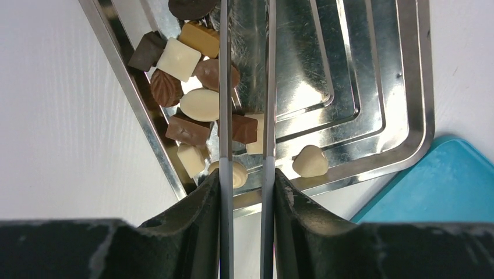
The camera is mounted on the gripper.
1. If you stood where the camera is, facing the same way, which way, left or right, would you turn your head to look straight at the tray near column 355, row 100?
Right.
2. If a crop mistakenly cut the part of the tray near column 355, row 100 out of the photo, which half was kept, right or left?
Left.
